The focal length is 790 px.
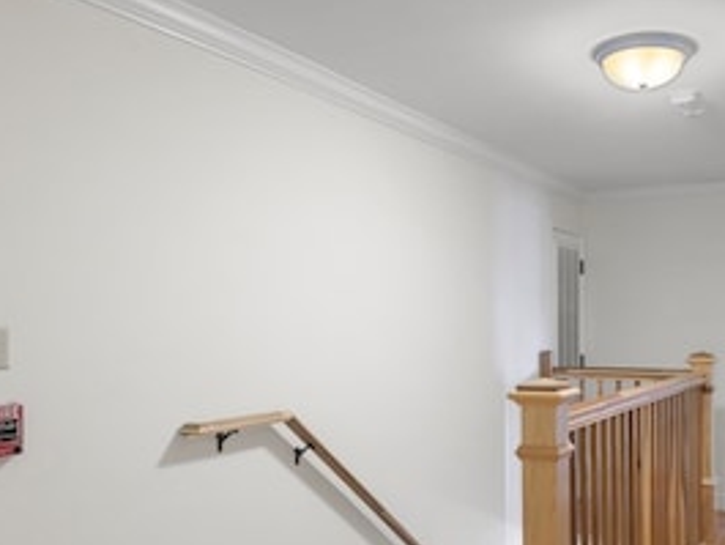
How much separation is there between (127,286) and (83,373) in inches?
11.4

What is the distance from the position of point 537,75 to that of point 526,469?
1625 millimetres

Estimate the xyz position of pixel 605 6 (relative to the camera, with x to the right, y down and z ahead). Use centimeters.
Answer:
(77, -83, 242)

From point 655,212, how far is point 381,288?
2810 mm

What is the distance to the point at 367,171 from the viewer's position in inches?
140

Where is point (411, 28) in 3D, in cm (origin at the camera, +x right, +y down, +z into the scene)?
(18, -82, 273)

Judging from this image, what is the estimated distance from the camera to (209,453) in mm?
2738

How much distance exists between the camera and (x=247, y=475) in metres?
2.87

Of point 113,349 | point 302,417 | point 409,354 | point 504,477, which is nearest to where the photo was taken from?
point 113,349

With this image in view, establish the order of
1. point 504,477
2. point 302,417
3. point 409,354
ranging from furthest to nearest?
point 504,477, point 409,354, point 302,417

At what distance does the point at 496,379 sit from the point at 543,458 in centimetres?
229

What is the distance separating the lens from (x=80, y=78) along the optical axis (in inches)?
96.3

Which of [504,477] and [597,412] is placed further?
[504,477]

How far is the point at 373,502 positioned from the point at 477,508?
4.05ft

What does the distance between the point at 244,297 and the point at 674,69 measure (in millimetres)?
1707

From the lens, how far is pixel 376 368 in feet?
11.6

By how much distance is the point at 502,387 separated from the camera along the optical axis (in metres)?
4.63

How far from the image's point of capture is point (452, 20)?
8.64 feet

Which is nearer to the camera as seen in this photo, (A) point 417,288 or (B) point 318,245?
(B) point 318,245

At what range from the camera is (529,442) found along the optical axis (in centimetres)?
233

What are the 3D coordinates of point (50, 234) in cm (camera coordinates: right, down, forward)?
(-81, -10, 234)

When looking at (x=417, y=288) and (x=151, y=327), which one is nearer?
(x=151, y=327)

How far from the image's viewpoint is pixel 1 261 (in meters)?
2.23
